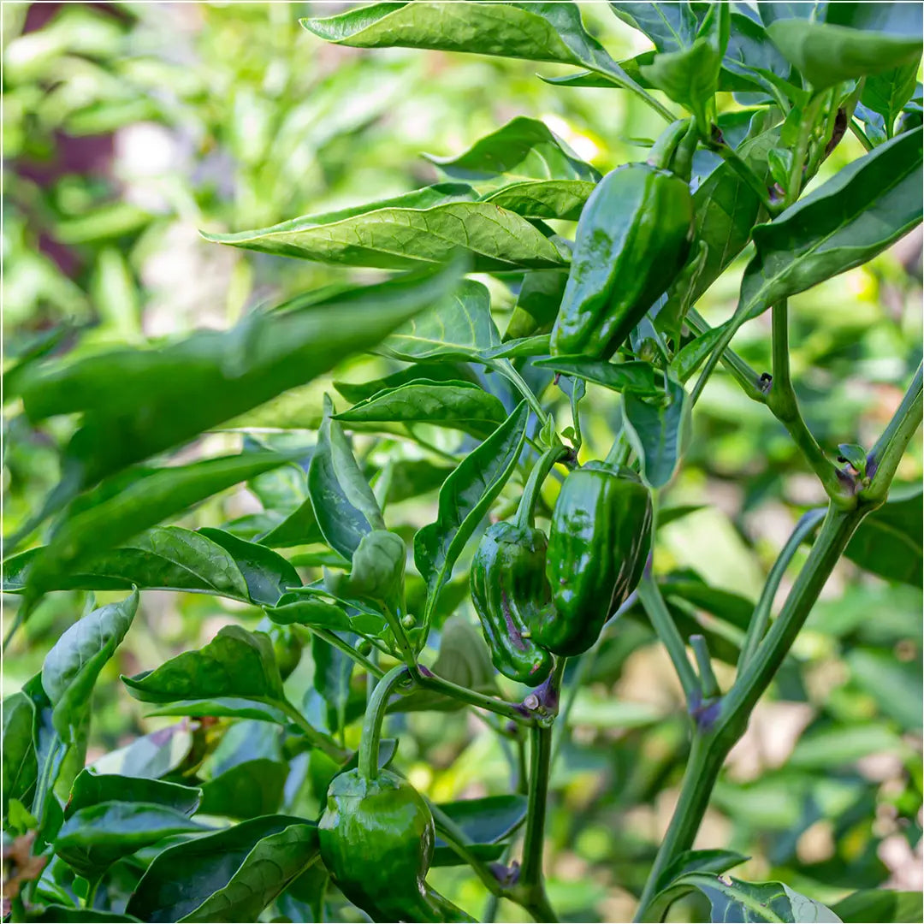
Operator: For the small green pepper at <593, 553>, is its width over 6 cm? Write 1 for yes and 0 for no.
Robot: 0
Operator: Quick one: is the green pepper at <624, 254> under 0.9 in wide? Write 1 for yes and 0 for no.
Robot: 0
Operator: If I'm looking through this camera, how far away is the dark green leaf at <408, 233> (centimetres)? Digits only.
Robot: 55.1
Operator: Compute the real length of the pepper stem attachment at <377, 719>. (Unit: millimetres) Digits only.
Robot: 39
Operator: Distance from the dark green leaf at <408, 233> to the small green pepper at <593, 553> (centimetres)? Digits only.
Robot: 12.5
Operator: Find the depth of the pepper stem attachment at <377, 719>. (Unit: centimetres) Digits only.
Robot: 56.2
